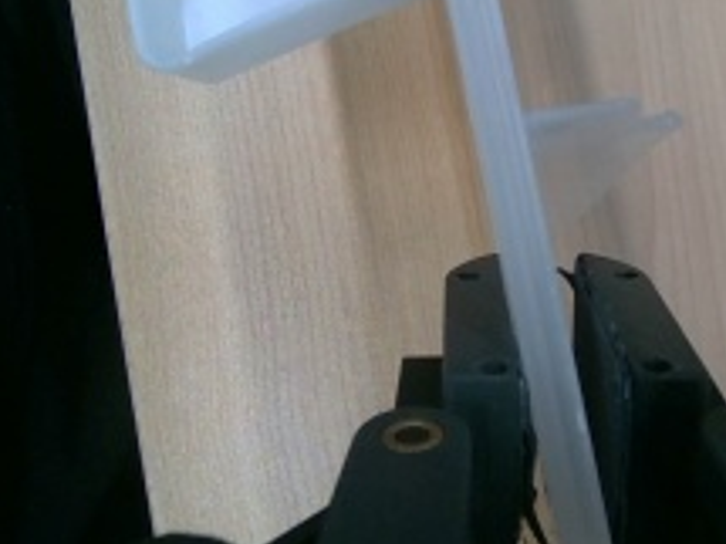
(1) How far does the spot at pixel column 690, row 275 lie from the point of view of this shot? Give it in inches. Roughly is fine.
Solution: approximately 6 in
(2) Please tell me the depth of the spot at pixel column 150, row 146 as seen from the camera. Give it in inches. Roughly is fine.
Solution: approximately 7 in
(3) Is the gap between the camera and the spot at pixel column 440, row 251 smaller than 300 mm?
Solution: yes
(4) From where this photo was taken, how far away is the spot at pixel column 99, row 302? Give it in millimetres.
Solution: approximately 221 mm
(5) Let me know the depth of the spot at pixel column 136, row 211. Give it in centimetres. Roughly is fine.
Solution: approximately 18 cm
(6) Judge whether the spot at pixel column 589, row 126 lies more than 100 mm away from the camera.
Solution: yes
